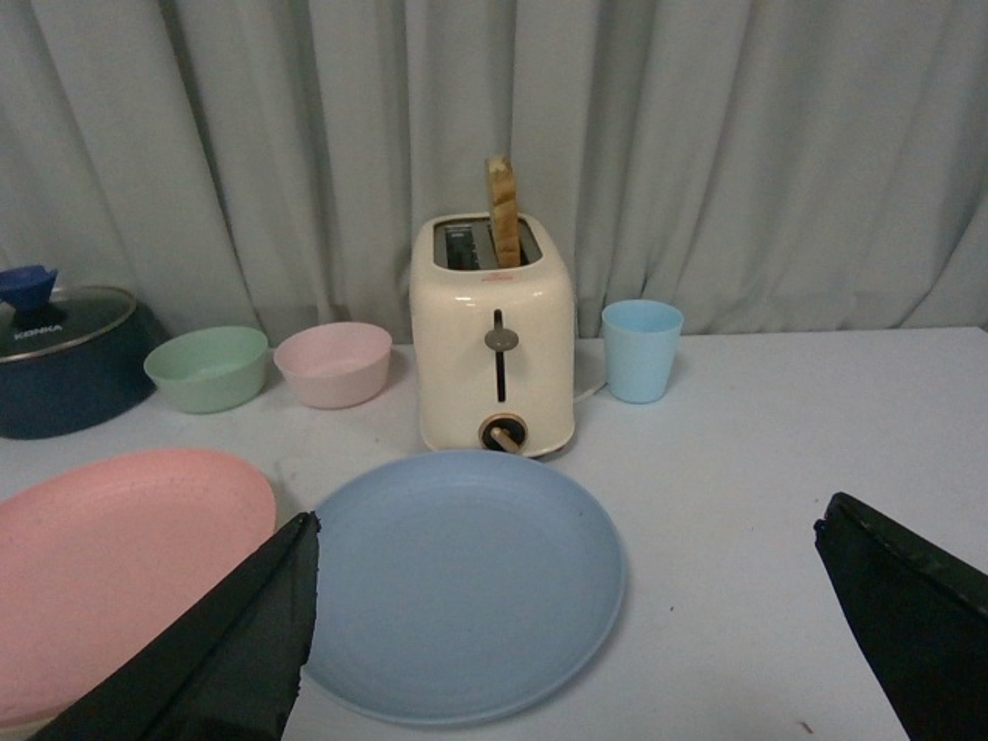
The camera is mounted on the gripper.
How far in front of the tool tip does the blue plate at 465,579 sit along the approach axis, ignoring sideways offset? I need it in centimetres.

21.9 centimetres

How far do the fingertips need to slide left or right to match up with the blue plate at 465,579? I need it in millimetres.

29 millimetres to the left

